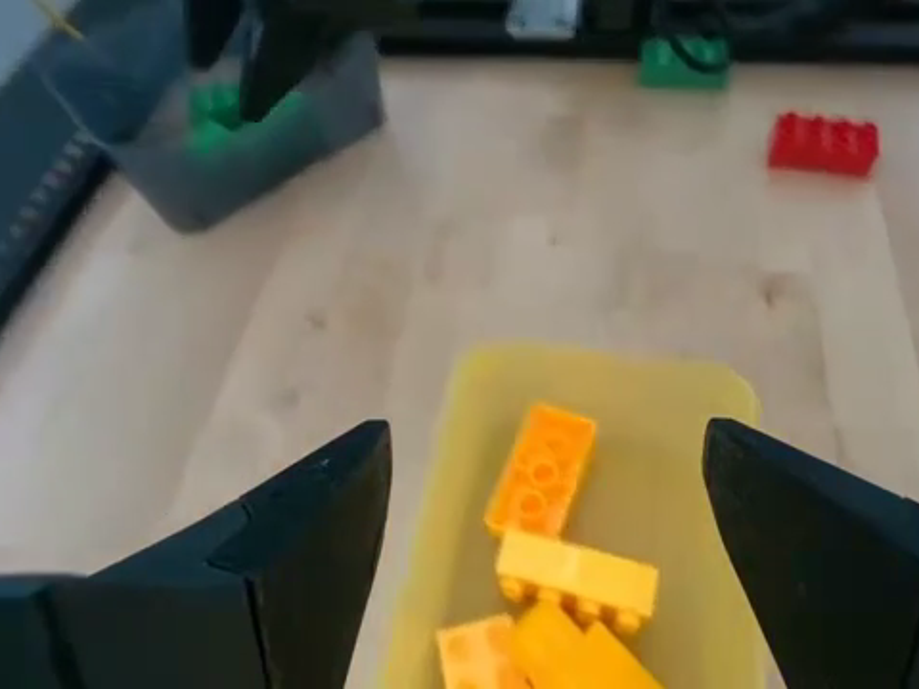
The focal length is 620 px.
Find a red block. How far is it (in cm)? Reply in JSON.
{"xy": [818, 144], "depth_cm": 38.0}
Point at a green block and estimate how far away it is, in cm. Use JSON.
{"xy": [665, 73], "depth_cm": 44.2}
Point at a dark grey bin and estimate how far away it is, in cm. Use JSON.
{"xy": [115, 75], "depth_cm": 43.2}
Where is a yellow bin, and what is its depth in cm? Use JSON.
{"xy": [651, 399], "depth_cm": 27.8}
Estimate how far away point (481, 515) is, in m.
0.293
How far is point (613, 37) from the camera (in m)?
0.463
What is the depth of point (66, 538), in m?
0.305
